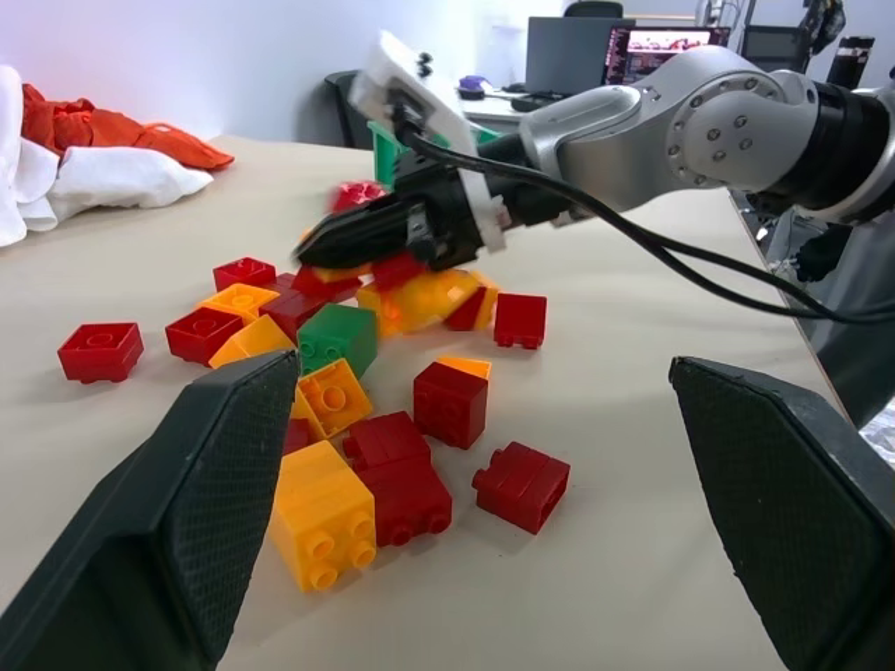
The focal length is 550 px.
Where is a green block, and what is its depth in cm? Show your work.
Pixel: (340, 332)
Opposite edges: (298, 337), (376, 343)
Apparent size = √((376 − 298)² + (343 − 337)²) = 78 px
Real size ≈ 4.3 cm
Depth = focal length × real size ÷ apparent size = 550 × 4.3 ÷ 78 = 30.3 cm
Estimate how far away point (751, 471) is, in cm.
7.7
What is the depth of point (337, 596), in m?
0.198
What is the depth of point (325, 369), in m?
0.260
